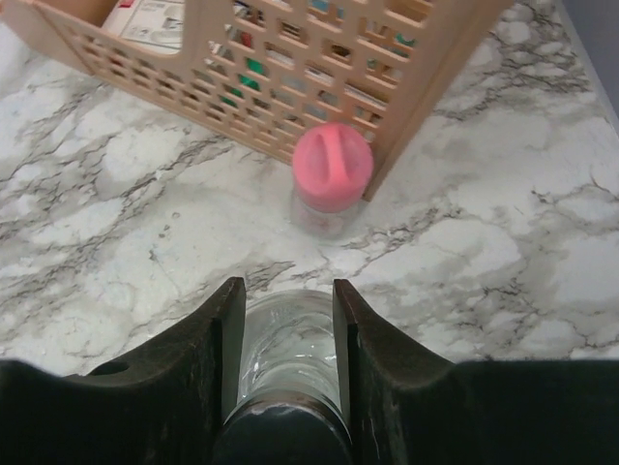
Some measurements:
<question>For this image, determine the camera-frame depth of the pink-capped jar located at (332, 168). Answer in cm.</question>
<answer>It's about 20.3 cm away.</answer>
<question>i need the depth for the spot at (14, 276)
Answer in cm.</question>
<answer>About 32.1 cm.</answer>
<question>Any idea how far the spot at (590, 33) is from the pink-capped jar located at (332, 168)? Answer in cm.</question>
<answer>I get 32.9 cm.</answer>
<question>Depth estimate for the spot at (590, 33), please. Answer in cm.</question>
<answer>Around 37.3 cm.</answer>
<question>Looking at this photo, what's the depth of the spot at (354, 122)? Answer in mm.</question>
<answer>It's about 222 mm away.</answer>
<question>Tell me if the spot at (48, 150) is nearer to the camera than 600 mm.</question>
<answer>yes</answer>
